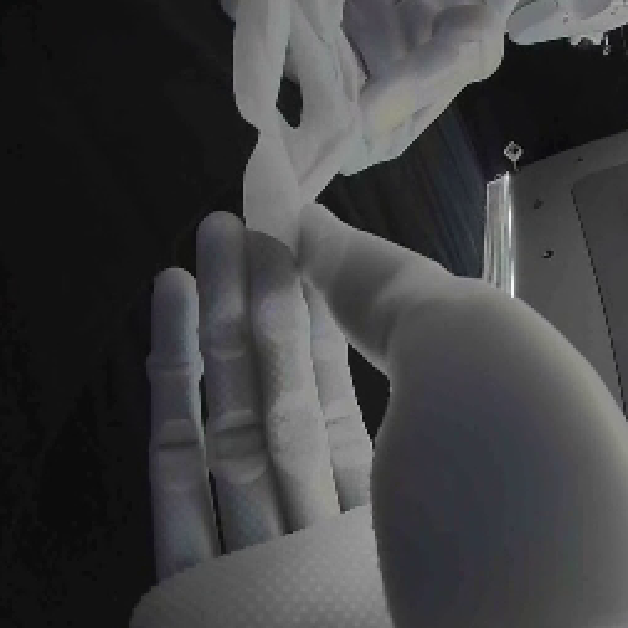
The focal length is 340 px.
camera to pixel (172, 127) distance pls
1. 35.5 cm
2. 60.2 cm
2
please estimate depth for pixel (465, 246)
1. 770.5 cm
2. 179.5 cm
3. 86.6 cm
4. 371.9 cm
2
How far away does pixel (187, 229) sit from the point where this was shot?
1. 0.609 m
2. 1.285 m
1
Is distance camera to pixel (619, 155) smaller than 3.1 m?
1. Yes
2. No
1
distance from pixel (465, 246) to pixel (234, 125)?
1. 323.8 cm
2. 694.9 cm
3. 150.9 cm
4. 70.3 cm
3
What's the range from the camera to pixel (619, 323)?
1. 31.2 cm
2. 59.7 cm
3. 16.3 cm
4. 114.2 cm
4
